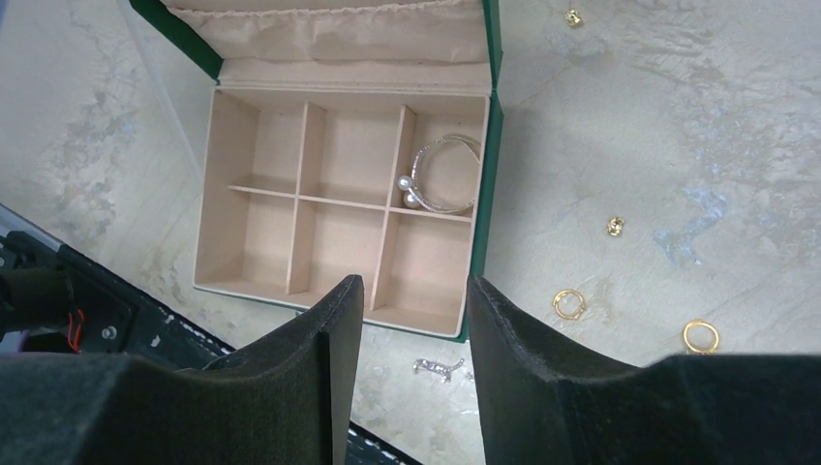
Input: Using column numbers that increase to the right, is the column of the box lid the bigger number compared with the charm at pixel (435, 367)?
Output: No
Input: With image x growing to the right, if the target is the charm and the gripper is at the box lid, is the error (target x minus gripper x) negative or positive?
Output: Positive
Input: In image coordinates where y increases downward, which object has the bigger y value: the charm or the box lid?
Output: The charm
